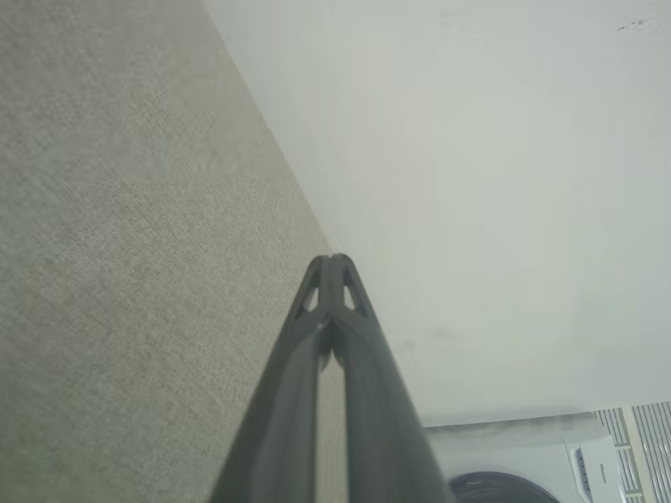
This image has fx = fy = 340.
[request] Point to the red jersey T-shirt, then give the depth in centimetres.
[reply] The camera can't see the red jersey T-shirt from here.
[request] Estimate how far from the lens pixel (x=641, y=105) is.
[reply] I'd estimate 51.6 centimetres.
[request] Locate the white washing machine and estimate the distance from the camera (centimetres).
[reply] (x=530, y=454), 107.1 centimetres
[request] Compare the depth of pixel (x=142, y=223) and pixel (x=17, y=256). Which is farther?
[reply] Pixel (x=142, y=223).
